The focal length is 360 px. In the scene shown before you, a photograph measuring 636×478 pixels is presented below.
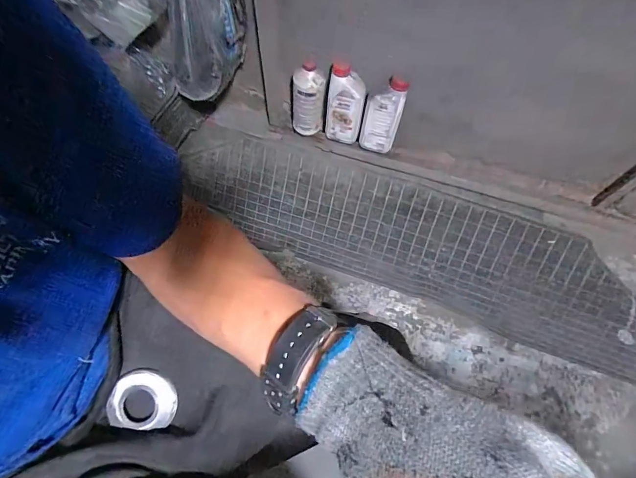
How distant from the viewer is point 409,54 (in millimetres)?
916

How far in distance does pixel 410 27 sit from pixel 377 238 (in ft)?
1.723

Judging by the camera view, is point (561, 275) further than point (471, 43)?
Yes

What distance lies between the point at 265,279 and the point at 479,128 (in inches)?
37.49

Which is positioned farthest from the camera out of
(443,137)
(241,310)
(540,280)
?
(443,137)

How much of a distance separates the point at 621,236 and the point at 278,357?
3.898 ft

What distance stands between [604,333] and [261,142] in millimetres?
1085

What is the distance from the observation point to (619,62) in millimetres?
740

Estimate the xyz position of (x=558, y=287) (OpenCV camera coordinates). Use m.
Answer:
(0.634, 0.127, 0.957)

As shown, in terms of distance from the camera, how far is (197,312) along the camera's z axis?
274 millimetres

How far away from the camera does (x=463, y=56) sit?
86.8cm

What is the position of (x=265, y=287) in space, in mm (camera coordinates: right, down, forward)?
(-35, 33, 247)

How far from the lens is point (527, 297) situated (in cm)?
94.7

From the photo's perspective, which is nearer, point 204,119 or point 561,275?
point 561,275

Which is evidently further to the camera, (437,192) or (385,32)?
(437,192)

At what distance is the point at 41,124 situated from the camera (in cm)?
23.0

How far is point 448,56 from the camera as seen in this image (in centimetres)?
88.8

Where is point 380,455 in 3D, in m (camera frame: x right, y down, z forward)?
(0.028, 0.096, 0.161)

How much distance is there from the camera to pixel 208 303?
26.9cm

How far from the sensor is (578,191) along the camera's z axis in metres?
1.015

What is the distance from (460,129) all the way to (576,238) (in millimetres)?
445

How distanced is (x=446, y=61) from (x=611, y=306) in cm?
75.5

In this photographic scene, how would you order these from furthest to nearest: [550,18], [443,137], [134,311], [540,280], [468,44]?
1. [443,137]
2. [540,280]
3. [468,44]
4. [550,18]
5. [134,311]
